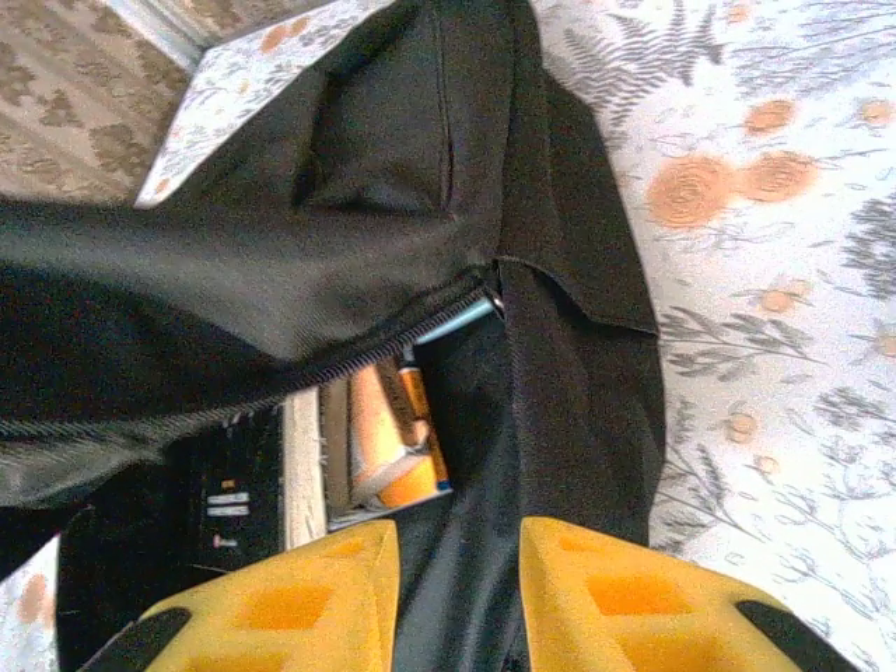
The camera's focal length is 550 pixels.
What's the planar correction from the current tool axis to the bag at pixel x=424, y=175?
left 0.4 inches; up 1.4 inches
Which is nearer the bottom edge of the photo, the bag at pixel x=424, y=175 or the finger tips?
the finger tips
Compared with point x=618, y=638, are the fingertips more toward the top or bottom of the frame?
top
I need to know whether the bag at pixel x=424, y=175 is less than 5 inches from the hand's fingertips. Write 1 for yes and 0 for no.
0
